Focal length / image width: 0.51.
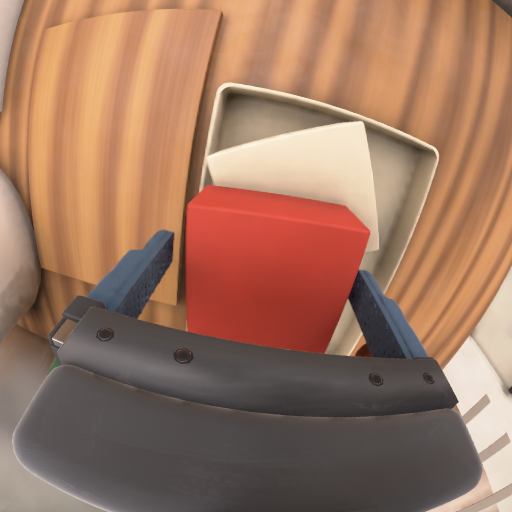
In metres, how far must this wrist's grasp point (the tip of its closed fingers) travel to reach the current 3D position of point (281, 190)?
0.047

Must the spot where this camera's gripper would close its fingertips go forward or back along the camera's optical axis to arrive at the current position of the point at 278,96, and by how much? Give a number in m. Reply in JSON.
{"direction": "forward", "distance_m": 0.020}

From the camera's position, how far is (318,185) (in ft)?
0.503

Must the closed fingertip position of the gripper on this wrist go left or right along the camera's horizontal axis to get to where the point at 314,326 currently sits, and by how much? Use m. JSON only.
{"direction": "right", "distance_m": 0.028}

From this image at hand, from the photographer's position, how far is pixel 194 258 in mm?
128

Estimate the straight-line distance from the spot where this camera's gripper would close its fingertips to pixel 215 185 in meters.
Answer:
0.058

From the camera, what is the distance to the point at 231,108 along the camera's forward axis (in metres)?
0.205

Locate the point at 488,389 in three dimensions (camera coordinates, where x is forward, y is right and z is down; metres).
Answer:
(0.933, 1.348, 0.774)

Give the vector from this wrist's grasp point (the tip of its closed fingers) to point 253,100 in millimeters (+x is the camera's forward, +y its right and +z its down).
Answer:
(48, -8, -142)

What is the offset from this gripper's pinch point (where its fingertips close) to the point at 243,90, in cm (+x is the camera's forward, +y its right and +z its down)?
(2.2, -1.6, -13.4)

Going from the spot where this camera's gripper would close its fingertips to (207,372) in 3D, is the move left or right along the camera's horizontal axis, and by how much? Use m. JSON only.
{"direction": "left", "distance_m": 0.017}

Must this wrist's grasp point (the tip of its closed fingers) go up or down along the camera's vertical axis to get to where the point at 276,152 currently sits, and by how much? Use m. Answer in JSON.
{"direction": "up", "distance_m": 0.067}

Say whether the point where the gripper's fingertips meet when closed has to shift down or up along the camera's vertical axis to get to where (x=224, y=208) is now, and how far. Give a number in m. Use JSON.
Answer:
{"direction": "up", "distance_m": 0.027}

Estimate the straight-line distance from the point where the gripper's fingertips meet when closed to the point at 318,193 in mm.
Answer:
55

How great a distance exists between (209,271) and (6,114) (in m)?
0.373

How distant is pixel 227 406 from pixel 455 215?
323mm

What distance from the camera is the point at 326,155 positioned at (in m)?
0.144

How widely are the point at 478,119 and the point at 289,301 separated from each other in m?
0.300

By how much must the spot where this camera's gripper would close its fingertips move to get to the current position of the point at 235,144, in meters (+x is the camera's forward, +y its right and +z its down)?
(0.068, -0.024, -0.106)

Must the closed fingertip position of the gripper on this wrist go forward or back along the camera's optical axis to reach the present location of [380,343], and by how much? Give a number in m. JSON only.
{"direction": "back", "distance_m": 0.045}
